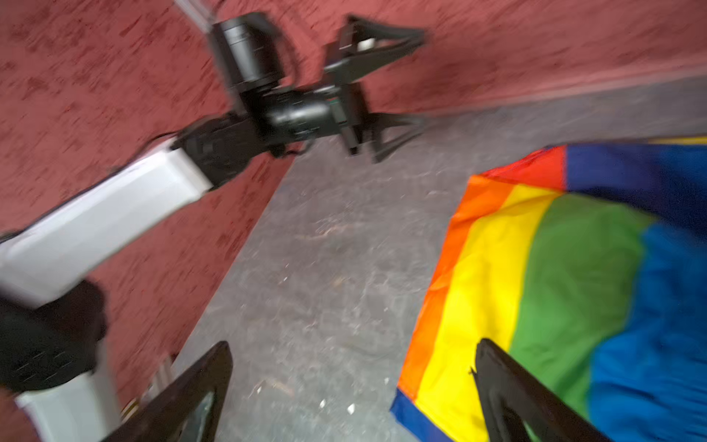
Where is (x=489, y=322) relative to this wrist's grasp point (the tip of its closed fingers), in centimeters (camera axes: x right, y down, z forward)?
(13.7, 4.7, 14.7)

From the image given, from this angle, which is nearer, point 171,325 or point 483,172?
point 483,172

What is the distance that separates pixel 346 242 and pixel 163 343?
585mm

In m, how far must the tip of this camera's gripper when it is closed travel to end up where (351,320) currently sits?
0.301

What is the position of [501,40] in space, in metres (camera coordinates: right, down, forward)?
(0.219, -0.234, 0.356)

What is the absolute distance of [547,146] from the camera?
0.330 m

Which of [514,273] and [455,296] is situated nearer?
[514,273]

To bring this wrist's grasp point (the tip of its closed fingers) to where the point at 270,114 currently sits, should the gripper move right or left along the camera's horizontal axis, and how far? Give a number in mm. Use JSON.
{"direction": "left", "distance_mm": 88}

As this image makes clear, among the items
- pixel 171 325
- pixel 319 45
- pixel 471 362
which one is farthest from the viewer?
pixel 171 325

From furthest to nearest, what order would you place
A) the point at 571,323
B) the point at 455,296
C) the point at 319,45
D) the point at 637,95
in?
1. the point at 319,45
2. the point at 637,95
3. the point at 455,296
4. the point at 571,323

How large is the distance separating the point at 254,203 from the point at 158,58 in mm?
391

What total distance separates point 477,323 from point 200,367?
24.8 cm

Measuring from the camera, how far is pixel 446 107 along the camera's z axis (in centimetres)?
48.4

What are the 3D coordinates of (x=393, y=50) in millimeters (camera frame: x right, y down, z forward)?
(37, -130, 210)

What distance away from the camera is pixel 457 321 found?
26.0cm

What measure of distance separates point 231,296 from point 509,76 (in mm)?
708

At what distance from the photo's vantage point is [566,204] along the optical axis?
22.5cm

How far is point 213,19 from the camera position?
23.68 inches

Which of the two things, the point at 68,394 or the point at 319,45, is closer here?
the point at 68,394

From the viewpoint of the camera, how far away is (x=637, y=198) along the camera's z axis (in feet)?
0.732

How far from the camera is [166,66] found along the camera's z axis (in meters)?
0.577

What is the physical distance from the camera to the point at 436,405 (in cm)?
24.2

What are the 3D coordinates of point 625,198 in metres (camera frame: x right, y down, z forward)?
(0.256, -0.014, 0.229)

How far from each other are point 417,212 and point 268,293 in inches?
13.83

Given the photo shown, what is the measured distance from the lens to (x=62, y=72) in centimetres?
47.4

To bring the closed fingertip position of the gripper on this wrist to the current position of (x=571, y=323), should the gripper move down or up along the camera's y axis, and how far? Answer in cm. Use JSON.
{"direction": "down", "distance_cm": 2.9}

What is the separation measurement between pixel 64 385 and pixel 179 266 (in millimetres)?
460
